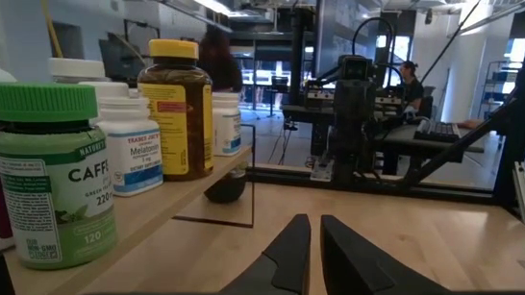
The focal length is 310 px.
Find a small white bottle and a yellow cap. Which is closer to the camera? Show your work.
Small white bottle: pixel (126, 125), depth ≈ 25.1 cm
Yellow cap: pixel (173, 48), depth ≈ 28.6 cm
Depths: 25.1 < 28.6
Closer to the camera: small white bottle
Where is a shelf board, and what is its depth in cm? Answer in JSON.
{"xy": [45, 287], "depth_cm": 15.0}
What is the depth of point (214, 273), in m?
0.416
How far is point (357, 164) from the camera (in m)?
0.784
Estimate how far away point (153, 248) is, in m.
0.469
